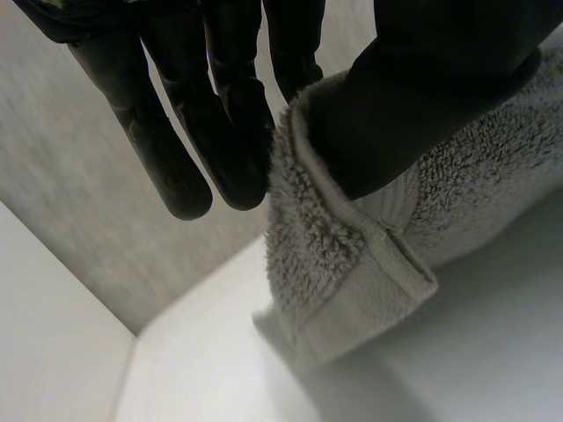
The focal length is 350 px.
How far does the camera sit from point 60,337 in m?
0.52

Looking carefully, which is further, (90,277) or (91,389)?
(90,277)

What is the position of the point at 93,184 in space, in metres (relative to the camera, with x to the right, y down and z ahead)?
(-0.353, -0.056, 0.642)

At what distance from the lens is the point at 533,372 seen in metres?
0.20

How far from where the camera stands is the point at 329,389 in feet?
0.95

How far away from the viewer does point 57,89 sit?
598mm

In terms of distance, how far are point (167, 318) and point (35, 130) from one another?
16.31 inches

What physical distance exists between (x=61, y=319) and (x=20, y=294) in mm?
70

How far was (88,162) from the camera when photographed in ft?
2.08

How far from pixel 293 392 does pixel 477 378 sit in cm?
16.1

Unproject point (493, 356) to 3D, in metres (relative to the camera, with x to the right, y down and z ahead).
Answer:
(0.138, 0.093, 0.224)

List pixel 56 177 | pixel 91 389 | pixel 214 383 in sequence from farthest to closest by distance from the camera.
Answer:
1. pixel 56 177
2. pixel 91 389
3. pixel 214 383

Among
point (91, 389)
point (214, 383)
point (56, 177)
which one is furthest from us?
point (56, 177)

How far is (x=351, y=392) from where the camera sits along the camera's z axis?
272 millimetres

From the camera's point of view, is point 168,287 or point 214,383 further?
point 168,287

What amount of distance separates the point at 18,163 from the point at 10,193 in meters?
0.06

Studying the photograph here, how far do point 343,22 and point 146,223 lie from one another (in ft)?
1.89

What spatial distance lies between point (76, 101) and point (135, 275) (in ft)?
1.12

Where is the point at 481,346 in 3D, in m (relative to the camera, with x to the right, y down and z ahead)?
(0.136, 0.091, 0.234)

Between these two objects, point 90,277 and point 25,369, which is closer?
point 25,369

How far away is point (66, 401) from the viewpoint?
1.483 feet

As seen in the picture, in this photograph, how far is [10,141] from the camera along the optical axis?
0.59 metres

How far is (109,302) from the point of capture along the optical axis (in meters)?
0.68
